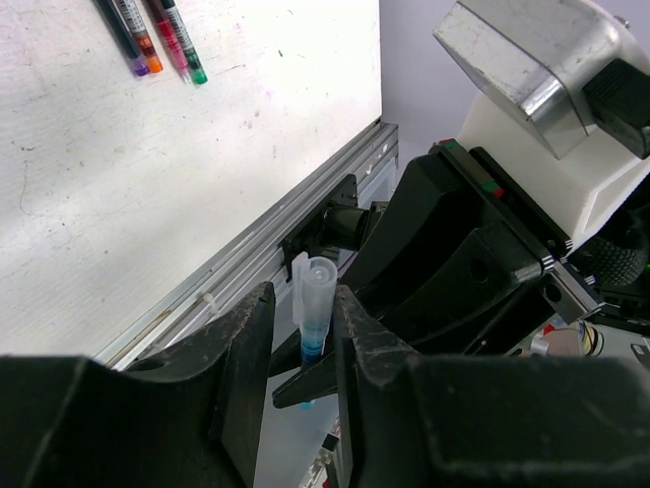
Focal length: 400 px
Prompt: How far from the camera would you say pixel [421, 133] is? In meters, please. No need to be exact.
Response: Maybe 0.74 meters.

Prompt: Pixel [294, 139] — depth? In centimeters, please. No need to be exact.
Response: 48 centimeters.

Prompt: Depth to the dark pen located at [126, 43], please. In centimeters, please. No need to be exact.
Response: I'd say 27 centimeters.

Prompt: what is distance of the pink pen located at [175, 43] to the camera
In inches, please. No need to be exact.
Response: About 12 inches.

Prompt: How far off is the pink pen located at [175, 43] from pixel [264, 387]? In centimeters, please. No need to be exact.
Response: About 28 centimeters.

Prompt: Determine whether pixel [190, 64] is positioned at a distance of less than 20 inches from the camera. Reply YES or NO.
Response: YES

